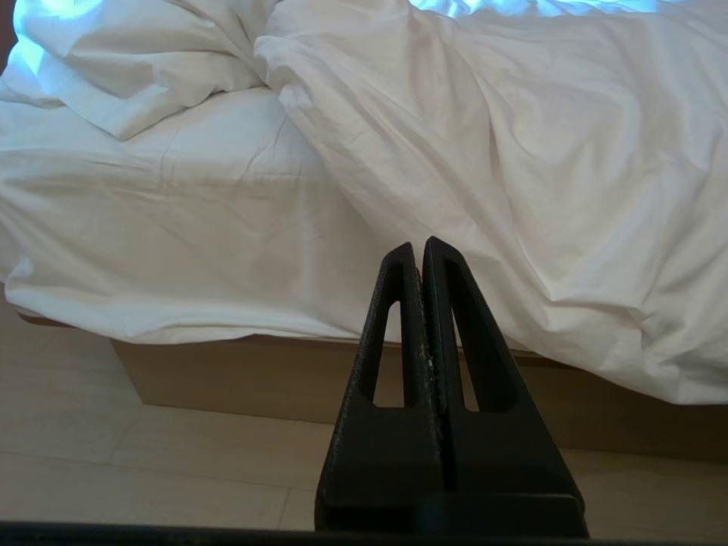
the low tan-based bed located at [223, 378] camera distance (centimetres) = 85.2
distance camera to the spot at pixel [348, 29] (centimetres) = 44.7
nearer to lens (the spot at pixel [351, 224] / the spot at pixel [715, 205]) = spot at pixel [715, 205]
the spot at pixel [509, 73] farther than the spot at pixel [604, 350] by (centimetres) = 10.8
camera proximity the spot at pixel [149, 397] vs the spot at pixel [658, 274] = spot at pixel [658, 274]
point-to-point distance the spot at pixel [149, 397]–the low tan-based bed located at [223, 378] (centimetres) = 19.2
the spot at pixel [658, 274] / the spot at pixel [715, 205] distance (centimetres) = 9.3
